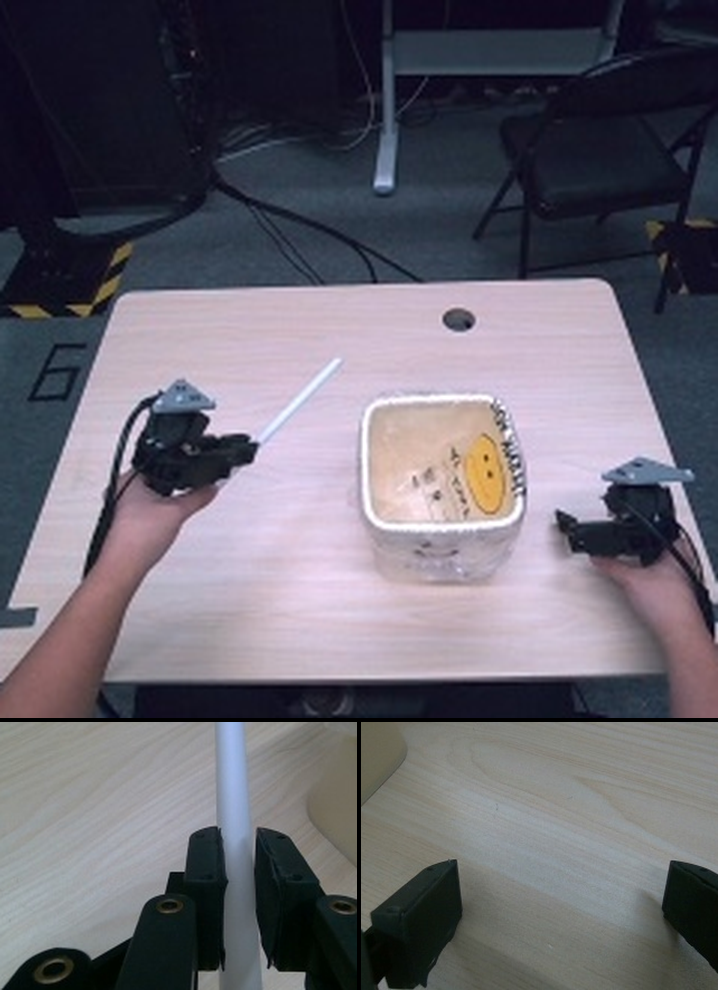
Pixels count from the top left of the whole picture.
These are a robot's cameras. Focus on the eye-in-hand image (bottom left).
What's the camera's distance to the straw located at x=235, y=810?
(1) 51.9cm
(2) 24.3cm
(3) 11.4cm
3
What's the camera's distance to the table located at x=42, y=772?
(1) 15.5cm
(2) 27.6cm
2
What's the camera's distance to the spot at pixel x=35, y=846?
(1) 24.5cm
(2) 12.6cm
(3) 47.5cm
1
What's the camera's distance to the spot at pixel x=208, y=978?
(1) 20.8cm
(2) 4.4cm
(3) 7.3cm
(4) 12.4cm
1
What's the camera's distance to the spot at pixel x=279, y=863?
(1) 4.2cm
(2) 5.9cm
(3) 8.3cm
3
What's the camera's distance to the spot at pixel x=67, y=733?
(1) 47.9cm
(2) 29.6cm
2
